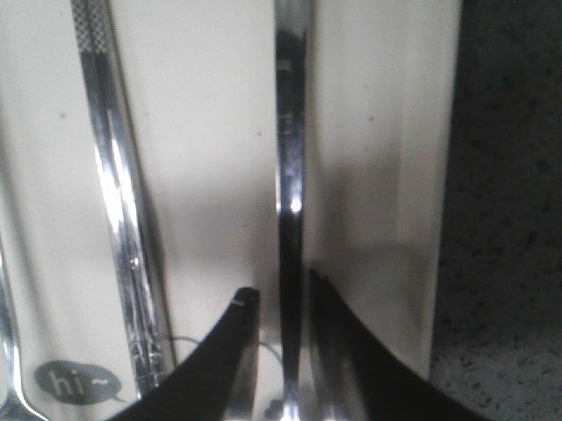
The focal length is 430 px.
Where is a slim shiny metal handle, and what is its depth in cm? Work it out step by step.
Pixel: (143, 304)
Edges: (104, 199), (143, 192)
Apparent size = sqrt((143 - 104)^2 + (199 - 192)^2) = 40 px
Real size: about 1.2 cm
Distance from the camera = focal length * real size / apparent size = 430 * 1.2 / 40 = 12.9 cm
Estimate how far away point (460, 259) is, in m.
0.118
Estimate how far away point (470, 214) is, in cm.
11.4
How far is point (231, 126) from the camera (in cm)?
11.5
